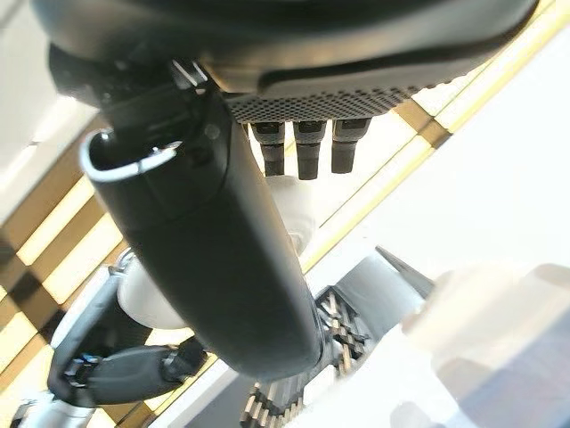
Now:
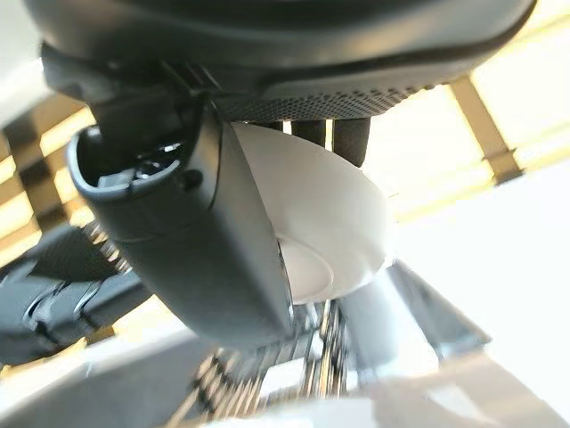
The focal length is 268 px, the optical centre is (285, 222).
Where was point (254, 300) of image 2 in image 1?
on the gripper
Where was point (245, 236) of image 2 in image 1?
moved
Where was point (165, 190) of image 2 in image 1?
on the gripper
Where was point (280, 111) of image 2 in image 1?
on the gripper
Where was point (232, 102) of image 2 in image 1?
on the gripper
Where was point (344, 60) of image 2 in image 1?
on the gripper
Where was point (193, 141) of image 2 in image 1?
on the gripper
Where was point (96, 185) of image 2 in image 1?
on the gripper
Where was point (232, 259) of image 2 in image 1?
on the gripper
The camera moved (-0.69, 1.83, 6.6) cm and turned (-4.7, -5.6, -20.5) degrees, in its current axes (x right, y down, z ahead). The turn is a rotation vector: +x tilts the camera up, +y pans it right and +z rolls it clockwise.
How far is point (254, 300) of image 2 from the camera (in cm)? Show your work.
In image 1: it moves with the camera, so can't triangulate
Depth by eye ≈ 7.8 cm
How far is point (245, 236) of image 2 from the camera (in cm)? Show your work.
In image 1: it moved, so can't triangulate
Depth by eye ≈ 6.6 cm
